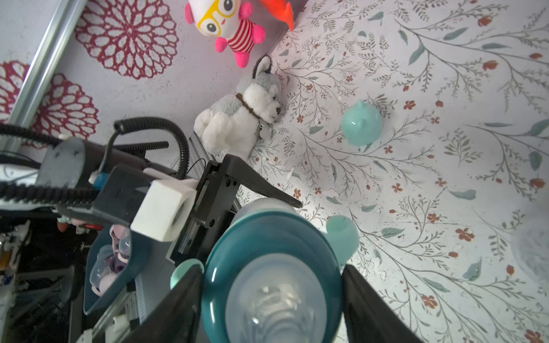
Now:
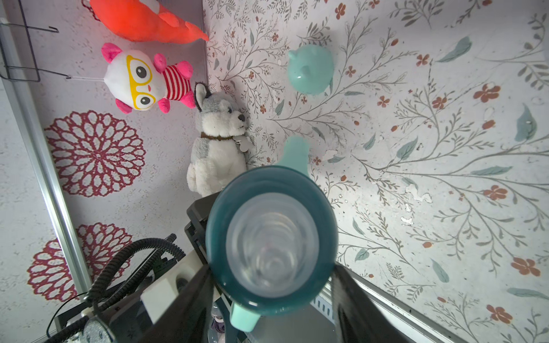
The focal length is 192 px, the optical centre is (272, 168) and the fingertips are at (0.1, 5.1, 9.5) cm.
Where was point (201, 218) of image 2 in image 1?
[229, 173]
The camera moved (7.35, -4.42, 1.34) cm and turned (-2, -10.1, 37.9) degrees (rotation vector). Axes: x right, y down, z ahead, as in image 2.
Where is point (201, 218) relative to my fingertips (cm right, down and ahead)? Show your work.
Same point in image 1: (229, 173)
Lens distortion: small
Corrected for the turn = (229, 173) rotated by (2, 10.1, -37.9) degrees = (271, 181)
Parallax in x = 271 - 201 = 70 px
Pixels from centre = 271 - 272 = -1 px
Depth = (focal length * move right - pixels from centre * move ahead) / parallax = (192 * 7.35 - (-1) * 1.34) / 70 = (1411.2 - (-1.34)) / 70 = 1412.54 / 70 = 20.2 cm
Right of the camera ≈ -7.4 cm
Down from the camera ≈ 4.9 cm
From the fingertips = (right, down, depth) - fingertips = (-7.4, 4.9, 20.2) - (0.1, 5.1, 9.5) = (-7.5, -0.2, 10.7) cm
Between the fingers? no
